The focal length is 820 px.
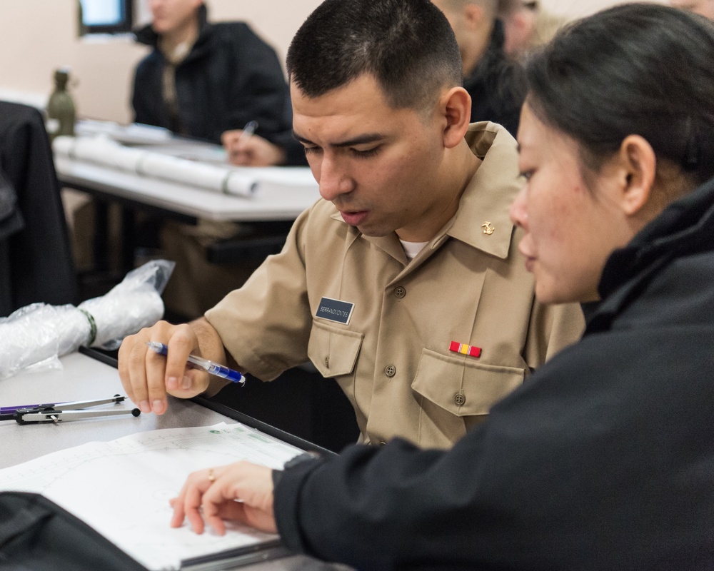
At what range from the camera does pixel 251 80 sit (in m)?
3.43

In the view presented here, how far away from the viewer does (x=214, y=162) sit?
270 cm

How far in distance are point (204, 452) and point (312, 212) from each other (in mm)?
477

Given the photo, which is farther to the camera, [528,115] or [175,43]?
[175,43]

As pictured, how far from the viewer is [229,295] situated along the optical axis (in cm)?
133

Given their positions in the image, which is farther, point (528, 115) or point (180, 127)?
point (180, 127)

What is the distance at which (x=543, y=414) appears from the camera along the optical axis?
0.63 metres

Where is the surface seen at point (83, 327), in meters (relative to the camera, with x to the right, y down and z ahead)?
(-0.44, 0.07, 1.32)

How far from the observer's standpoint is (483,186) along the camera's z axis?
3.80 ft

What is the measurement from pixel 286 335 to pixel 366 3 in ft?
1.70

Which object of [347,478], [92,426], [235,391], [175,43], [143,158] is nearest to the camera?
[347,478]

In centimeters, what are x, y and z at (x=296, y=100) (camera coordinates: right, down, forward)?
(-8, -24, 107)

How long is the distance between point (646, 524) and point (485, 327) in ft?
1.50

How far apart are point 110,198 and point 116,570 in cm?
190

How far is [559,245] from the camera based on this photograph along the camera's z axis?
30.1 inches

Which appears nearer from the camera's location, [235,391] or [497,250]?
[497,250]

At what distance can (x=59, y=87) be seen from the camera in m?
3.01

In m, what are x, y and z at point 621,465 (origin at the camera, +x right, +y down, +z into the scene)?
(0.20, 0.14, 0.64)

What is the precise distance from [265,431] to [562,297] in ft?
1.45

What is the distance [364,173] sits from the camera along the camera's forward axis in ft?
3.50

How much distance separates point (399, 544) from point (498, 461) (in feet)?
0.34

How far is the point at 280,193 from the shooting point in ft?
7.67

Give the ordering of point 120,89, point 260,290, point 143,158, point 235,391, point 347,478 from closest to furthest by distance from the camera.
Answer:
point 347,478
point 260,290
point 235,391
point 143,158
point 120,89
